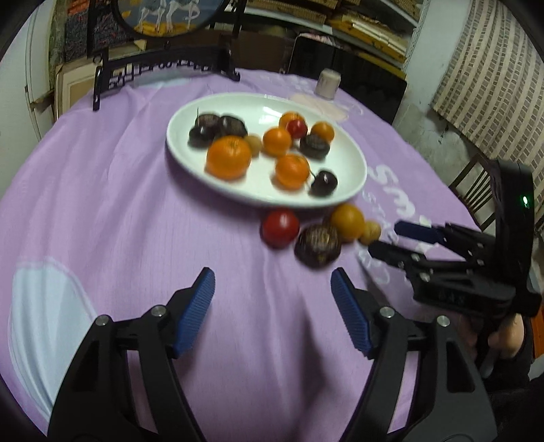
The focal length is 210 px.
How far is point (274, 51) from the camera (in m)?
0.950
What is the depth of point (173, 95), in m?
0.350
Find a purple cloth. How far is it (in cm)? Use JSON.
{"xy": [101, 201], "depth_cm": 15.4}
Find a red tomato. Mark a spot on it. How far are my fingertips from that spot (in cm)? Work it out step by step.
Where the fingertips would meet: at (271, 270), depth: about 13.1 cm
Red tomato: at (280, 227), depth: about 16.3 cm
Ahead = object depth - fingertip depth = 16.3 - 13.1 = 3.2 cm
Right of the fingertips: about 0.7 cm
Down from the fingertips: about -2.5 cm
Total distance = sqrt(ahead^2 + right^2 + down^2) = sqrt(3.2^2 + 0.7^2 + (-2.5)^2) = 4.1 cm
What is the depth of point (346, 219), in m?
0.181
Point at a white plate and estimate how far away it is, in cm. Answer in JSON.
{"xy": [259, 111], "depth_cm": 31.9}
